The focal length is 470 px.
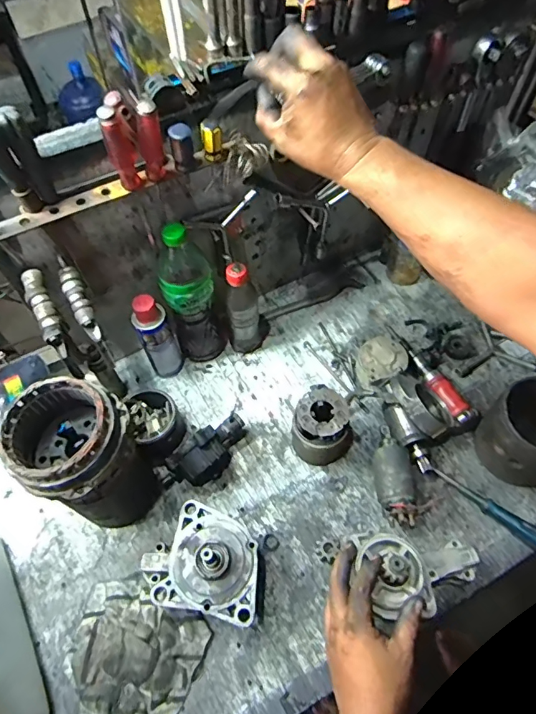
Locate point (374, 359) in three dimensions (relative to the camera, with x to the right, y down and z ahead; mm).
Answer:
(173, 5, 761)

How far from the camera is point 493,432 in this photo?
649mm

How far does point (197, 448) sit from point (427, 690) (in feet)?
3.407

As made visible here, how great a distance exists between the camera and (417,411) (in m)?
0.670

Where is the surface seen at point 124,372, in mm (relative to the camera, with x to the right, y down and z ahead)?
(-249, 28, 816)

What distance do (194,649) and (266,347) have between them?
462 mm

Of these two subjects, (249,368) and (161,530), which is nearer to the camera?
(161,530)

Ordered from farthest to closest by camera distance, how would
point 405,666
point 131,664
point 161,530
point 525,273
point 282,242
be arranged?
point 282,242
point 161,530
point 131,664
point 405,666
point 525,273

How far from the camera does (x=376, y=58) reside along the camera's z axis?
598 mm

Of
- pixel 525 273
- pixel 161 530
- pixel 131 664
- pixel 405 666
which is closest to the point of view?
pixel 525 273

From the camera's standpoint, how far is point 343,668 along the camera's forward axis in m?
0.489

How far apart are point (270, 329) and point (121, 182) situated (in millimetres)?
394

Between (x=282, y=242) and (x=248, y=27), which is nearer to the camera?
(x=248, y=27)

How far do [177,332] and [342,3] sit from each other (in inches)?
19.64

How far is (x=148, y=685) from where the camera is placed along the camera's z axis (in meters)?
0.557

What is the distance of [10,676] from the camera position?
520 millimetres

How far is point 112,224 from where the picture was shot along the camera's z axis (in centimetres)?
60.4

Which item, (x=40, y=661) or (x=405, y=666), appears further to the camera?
(x=40, y=661)

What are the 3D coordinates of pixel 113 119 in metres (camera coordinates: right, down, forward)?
(-0.152, -0.234, 0.464)

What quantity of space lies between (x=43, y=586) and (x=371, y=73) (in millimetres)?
794

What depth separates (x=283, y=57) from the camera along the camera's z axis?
1.418 ft

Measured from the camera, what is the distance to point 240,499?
2.261 ft

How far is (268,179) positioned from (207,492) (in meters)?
0.463
